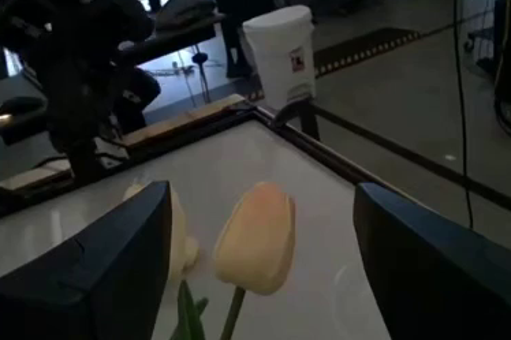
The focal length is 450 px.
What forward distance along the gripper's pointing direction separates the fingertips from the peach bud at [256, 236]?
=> 0.059 m
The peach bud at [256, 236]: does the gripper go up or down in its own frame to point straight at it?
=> down
